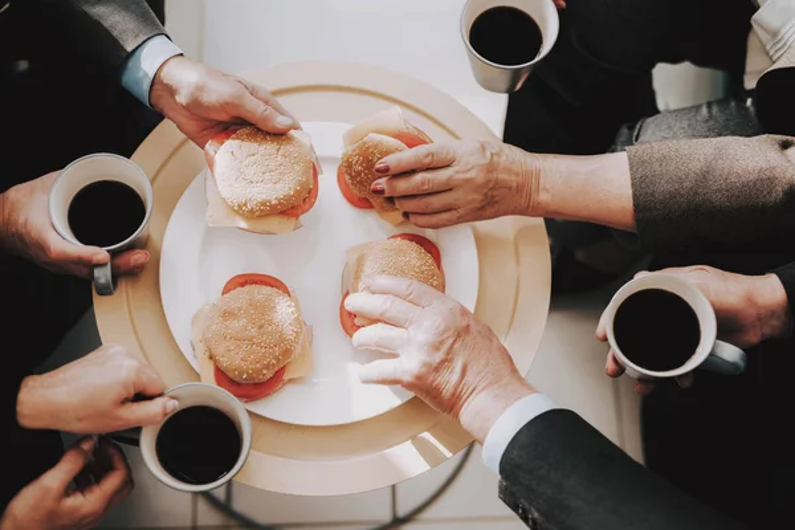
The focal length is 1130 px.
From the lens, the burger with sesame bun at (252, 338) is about nine hundred sixty-eight millimetres away.
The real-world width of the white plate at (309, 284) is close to two hundred eighty-six millimetres.
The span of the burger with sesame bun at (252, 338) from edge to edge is one hundred two millimetres.
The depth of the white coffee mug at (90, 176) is nine hundred sixty-four millimetres.
